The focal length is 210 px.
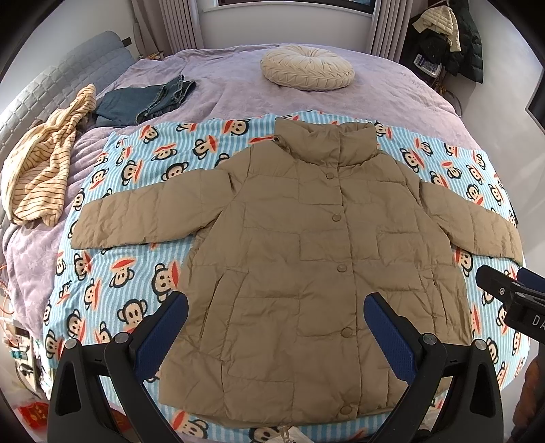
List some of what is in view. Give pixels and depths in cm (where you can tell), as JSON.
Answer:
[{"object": "tan puffer jacket", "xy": [307, 259], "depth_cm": 34.2}, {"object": "crumpled yellow striped garment", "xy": [44, 164]}, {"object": "lilac cover", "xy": [221, 82], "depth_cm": 69.1}, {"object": "round cream cushion", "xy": [308, 67], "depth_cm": 54.6}]

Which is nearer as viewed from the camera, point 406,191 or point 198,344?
point 198,344

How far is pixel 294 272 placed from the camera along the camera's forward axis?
33.0 centimetres

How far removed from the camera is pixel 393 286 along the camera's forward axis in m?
0.305

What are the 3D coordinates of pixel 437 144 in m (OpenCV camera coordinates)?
(0.550, -0.296, 0.496)

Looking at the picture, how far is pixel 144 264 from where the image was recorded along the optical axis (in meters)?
0.377

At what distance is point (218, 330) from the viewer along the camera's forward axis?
292 millimetres

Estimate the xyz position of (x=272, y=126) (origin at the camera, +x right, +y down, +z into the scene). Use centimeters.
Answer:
(-0.4, -28.6, 51.8)

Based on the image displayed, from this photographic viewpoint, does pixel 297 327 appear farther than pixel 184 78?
No

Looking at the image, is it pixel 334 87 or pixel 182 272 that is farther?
pixel 334 87

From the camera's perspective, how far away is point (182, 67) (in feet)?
2.795

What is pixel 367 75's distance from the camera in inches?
27.32

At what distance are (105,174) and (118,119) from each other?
37.8 centimetres

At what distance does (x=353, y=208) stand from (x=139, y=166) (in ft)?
1.820

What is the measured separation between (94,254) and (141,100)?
2.192 feet

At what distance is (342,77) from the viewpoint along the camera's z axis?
577mm

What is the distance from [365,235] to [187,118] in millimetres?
629

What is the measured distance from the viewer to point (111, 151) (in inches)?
20.42
